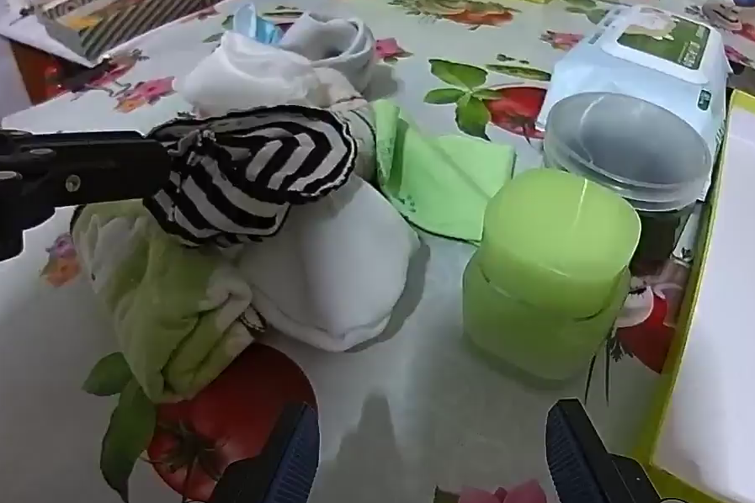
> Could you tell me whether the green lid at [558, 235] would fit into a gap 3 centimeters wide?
no
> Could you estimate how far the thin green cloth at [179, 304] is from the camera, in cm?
16.4
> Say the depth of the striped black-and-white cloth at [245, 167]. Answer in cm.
15.6
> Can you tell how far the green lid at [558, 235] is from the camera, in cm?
15.1
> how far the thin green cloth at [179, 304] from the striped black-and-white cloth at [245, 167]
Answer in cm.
5.2
